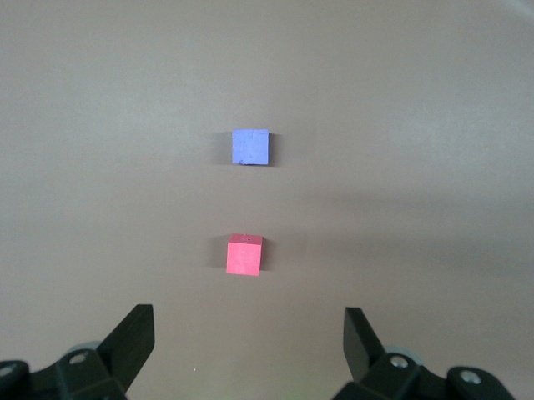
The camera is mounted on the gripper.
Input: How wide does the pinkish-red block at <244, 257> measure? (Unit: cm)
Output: 6.0 centimetres
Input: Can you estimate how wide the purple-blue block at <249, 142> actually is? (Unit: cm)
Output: 6.0 centimetres
